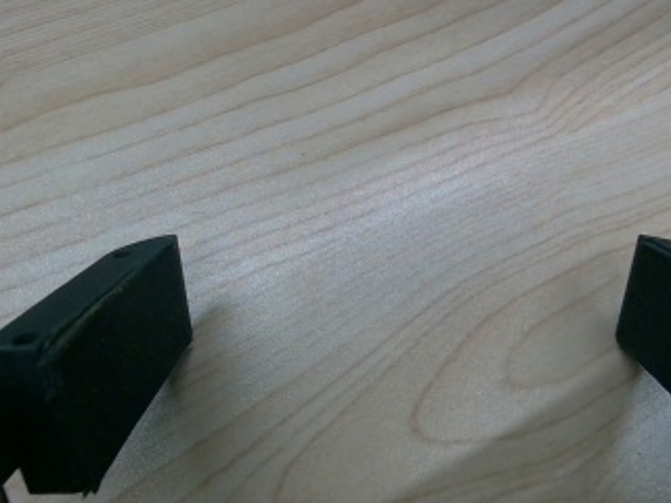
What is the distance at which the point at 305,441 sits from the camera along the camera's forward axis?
12.6 centimetres

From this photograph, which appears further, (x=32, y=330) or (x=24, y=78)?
(x=24, y=78)

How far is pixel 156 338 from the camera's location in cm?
9.0

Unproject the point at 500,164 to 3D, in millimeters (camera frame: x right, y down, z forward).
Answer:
(58, -30, 155)

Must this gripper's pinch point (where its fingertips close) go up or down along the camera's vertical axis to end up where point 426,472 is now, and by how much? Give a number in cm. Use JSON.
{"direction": "down", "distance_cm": 5.2}

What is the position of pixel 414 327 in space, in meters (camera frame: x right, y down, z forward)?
(0.024, 0.023, 0.135)

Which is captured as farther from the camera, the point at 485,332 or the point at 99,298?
the point at 485,332

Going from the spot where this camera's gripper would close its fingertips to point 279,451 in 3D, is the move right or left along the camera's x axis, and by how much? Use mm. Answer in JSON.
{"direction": "left", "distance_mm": 33}

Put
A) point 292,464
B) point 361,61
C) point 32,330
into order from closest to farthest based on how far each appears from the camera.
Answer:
point 32,330, point 292,464, point 361,61

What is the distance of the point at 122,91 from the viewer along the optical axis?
172mm

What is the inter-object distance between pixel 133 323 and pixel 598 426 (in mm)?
123

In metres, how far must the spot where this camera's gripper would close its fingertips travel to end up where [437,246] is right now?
0.038

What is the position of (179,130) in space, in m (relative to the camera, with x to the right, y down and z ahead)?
(-0.055, -0.043, 0.164)

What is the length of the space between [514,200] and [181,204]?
0.111 metres

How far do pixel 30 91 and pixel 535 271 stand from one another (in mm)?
190

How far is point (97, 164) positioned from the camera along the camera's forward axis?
161 mm

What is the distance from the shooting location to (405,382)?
131 millimetres

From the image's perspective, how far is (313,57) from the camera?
175 mm

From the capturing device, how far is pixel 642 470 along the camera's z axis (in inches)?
4.70

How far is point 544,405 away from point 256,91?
0.143 m

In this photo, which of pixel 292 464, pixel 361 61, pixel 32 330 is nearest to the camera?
pixel 32 330

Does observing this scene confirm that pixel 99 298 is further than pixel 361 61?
No

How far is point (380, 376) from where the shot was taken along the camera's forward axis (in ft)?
0.432

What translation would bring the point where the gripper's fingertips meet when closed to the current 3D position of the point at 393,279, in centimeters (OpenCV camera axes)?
(0.1, 0.1, 2.9)

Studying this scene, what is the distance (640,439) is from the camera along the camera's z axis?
0.122 meters

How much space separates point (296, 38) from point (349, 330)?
117mm

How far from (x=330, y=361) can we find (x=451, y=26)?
5.52 inches
